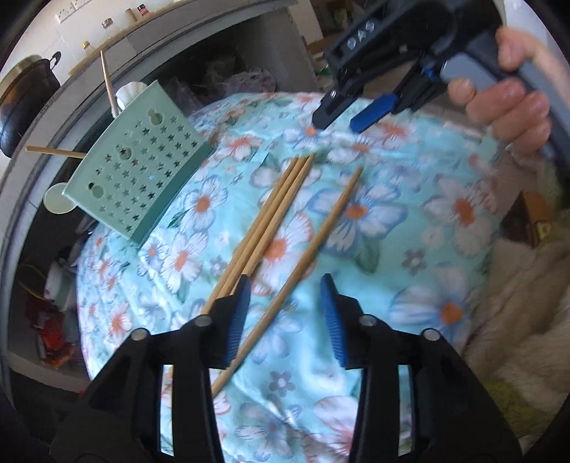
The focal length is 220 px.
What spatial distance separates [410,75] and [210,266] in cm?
23.7

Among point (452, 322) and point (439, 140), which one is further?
point (439, 140)

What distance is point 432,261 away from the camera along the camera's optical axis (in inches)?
4.55

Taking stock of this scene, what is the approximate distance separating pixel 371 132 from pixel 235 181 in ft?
0.53

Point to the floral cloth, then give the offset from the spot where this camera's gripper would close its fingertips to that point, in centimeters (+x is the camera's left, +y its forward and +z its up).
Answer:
[445, 213], offset (-11.6, -0.2, 4.4)

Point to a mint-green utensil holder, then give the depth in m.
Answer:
(139, 171), 0.226 m

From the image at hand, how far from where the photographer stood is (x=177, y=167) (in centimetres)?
26.5

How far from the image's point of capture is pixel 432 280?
109 mm

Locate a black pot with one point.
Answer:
(25, 103)

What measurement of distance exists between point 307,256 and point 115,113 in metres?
0.28

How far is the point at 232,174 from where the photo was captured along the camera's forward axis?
0.24 meters

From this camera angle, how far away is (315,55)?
0.73 m

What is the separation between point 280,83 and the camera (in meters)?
0.63

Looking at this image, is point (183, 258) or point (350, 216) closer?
point (350, 216)

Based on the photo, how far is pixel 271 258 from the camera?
16.5 centimetres

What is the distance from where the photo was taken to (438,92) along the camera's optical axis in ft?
0.41

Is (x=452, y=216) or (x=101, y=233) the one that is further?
(x=101, y=233)

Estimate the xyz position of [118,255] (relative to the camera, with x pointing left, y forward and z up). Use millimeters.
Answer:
(258, 261, -44)

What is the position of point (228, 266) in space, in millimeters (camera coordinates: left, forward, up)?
(47, 171, -32)

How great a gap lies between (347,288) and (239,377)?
0.09 metres
